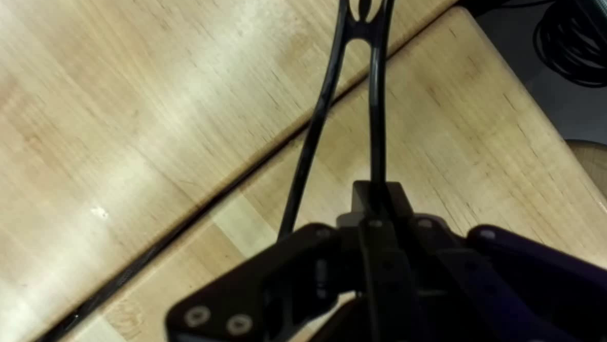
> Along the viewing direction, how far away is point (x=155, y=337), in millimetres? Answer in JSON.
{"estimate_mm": 78}
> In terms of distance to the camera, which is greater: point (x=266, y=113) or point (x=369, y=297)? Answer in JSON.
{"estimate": "point (x=266, y=113)"}
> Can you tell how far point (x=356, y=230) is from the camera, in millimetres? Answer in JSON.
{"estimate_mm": 130}
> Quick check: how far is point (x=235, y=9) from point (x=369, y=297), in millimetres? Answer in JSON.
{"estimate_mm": 195}
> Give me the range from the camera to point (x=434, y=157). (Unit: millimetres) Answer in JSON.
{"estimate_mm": 235}
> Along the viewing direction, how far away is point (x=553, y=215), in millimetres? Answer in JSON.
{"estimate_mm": 239}
